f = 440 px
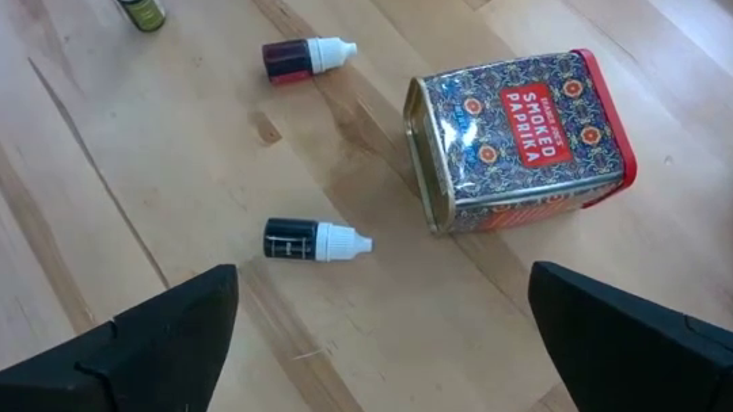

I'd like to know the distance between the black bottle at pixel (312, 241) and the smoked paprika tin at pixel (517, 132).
9.9 cm
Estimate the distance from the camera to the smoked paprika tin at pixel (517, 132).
18.6 cm
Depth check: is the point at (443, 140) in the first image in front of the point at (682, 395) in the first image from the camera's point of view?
no
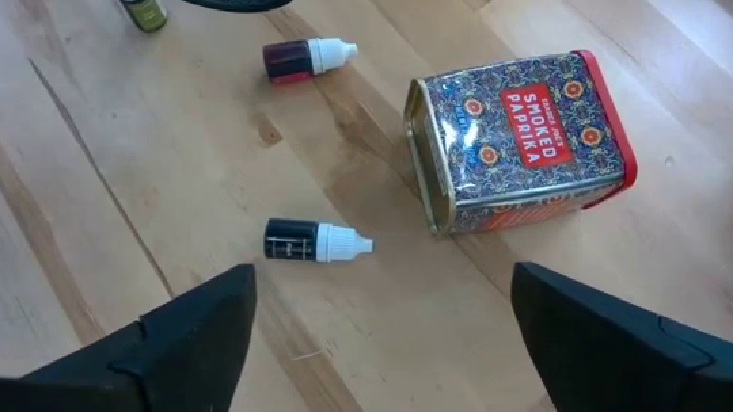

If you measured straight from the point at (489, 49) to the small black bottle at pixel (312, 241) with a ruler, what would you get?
14.8 cm
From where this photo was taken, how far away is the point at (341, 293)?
20.6 cm
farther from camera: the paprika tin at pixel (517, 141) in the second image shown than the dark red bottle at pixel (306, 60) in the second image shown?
no
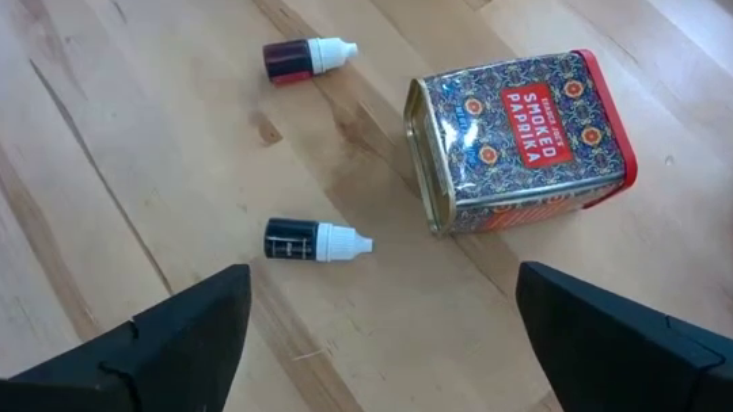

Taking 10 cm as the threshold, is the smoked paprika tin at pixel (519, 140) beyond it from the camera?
yes
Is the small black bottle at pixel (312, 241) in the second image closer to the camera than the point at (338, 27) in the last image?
yes
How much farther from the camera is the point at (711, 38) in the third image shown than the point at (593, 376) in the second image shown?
17.6 cm
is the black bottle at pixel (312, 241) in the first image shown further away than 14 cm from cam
yes
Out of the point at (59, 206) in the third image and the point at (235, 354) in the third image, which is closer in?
the point at (235, 354) in the third image
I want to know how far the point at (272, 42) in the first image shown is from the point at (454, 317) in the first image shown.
17.5 cm
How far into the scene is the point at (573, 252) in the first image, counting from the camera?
21.6 cm
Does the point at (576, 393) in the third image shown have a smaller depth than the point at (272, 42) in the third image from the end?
yes
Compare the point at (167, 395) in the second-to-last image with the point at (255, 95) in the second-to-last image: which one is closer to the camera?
the point at (167, 395) in the second-to-last image
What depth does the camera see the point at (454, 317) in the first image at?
20.5 cm
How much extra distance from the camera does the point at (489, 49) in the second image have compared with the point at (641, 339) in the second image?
17.9 cm
